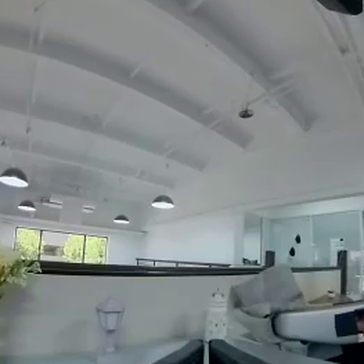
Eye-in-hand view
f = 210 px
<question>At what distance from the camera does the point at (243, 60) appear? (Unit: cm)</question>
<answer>The point at (243, 60) sits about 264.7 cm away.</answer>
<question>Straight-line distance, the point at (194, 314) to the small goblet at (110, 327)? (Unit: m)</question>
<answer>About 0.396 m, straight-line.</answer>
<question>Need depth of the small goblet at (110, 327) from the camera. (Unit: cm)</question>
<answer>The camera is 42.6 cm from the small goblet at (110, 327).</answer>
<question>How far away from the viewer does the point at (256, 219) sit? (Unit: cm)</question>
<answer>It's 480.9 cm away.</answer>
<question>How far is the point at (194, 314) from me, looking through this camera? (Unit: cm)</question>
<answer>Roughly 70.0 cm from the viewpoint.</answer>
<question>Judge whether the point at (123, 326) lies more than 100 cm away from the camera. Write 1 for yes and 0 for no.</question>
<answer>0</answer>
